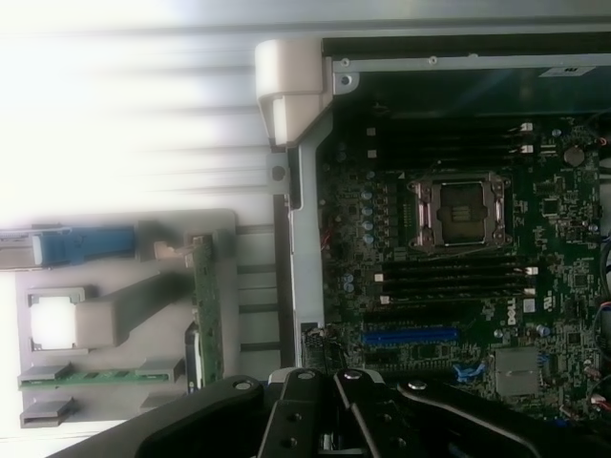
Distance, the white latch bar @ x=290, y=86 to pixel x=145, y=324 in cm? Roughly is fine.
28 centimetres
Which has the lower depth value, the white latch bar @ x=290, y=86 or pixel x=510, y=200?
Should be the white latch bar @ x=290, y=86.
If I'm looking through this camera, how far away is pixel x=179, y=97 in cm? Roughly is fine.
The depth is 37 centimetres.
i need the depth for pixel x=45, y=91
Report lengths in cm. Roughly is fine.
Roughly 37 centimetres.
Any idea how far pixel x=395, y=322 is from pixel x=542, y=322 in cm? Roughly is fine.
That's roughly 15 centimetres.
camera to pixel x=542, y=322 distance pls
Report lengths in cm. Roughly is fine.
37 centimetres or so.
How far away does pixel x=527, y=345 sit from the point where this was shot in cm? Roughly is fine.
I'd estimate 37 centimetres.
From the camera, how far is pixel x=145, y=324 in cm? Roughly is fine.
The depth is 37 centimetres.
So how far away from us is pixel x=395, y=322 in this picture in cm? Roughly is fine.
The camera is 36 centimetres from pixel x=395, y=322.
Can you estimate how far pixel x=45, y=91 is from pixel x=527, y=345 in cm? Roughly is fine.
Estimated: 54 centimetres.
